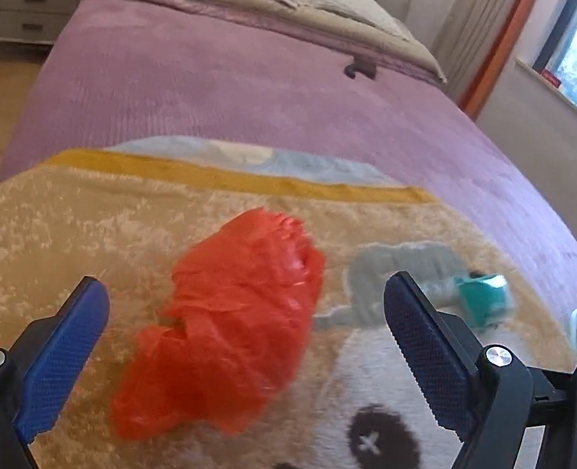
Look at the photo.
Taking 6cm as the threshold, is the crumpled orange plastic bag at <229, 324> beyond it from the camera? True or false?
true
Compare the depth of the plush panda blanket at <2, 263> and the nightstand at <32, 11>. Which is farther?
the nightstand
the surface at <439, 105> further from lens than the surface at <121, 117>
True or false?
true
